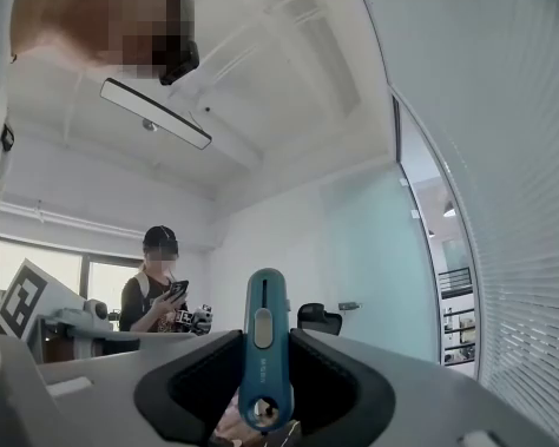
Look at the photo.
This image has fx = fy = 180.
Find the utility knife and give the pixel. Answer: (x=265, y=298)
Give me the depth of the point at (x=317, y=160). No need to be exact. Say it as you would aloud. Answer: two hundred thirty-four centimetres
